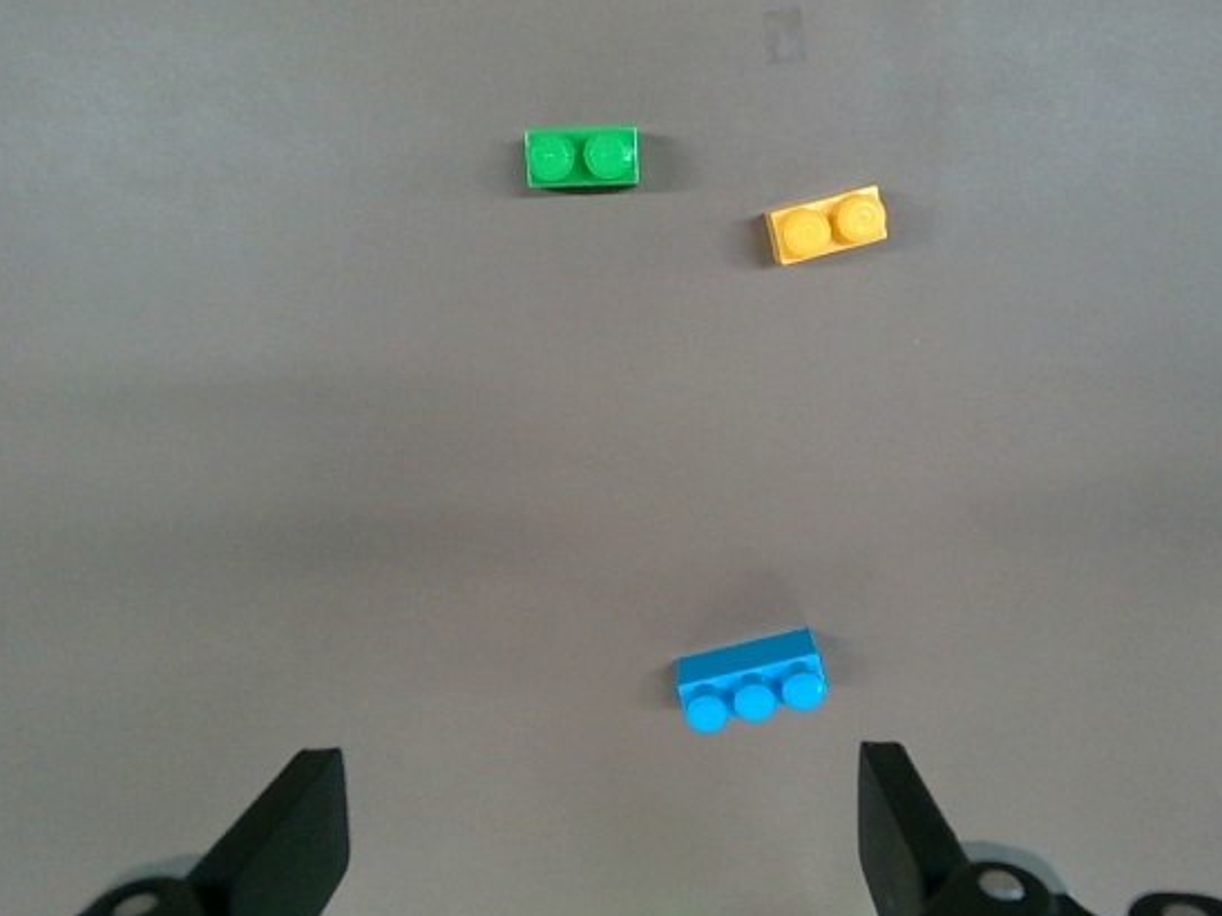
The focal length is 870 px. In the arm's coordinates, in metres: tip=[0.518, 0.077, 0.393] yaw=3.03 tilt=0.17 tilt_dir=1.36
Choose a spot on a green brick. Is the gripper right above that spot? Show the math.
Green brick: pixel (568, 157)
Spot straight below the gripper: (654, 373)
Gap right in the image ~ -0.043 m
Gap up in the image ~ 0.130 m
Image right, in the arm's axes = (cos(yaw), sin(yaw)) = (cos(3.03), sin(3.03)) = (-0.994, 0.111)
Image up, in the arm's axes = (-sin(yaw), cos(yaw)) = (-0.111, -0.994)
Move = gap right * image right + gap up * image up = -0.043 * (-0.994, 0.111) + 0.130 * (-0.111, -0.994) = (0.028, -0.134) m
Target = tip + move = (0.518, 0.077) + (0.028, -0.134) = (0.546, -0.057) m
Length of the move = sqrt(0.028**2 + (-0.134)**2) = 0.137 m
Lined up (within 0.02 m)? 0.137 >= 0.02, so no
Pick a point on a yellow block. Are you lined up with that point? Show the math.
Yellow block: pixel (829, 224)
Spot straight below the gripper: (654, 373)
Gap right in the image ~ 0.103 m
Gap up in the image ~ 0.091 m
Image right, in the arm's axes = (cos(yaw), sin(yaw)) = (cos(3.03), sin(3.03)) = (-0.994, 0.111)
Image up, in the arm's axes = (-sin(yaw), cos(yaw)) = (-0.111, -0.994)
Move = gap right * image right + gap up * image up = 0.103 * (-0.994, 0.111) + 0.091 * (-0.111, -0.994) = (-0.112, -0.079) m
Target = tip + move = (0.518, 0.077) + (-0.112, -0.079) = (0.406, -0.002) m
Length of the move = sqrt((-0.112)**2 + (-0.079)**2) = 0.137 m
Lined up (within 0.02 m)? 0.137 >= 0.02, so no
